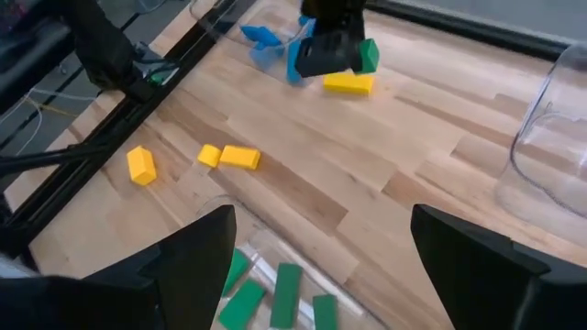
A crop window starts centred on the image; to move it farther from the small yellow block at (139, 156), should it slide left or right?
right
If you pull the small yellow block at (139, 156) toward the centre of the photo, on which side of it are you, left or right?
right
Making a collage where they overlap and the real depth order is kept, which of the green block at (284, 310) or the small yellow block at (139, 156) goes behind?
the small yellow block
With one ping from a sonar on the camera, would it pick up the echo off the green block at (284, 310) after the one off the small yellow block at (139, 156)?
no
